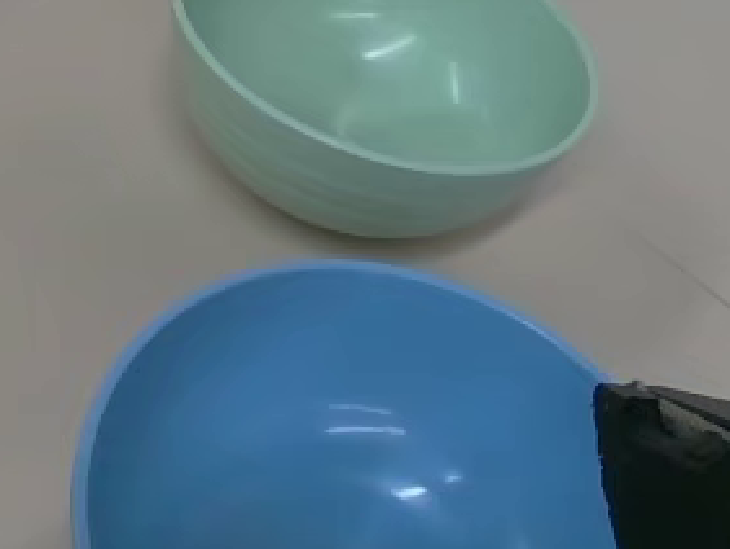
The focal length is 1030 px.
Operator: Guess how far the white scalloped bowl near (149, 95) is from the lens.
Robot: I can't see the white scalloped bowl here.
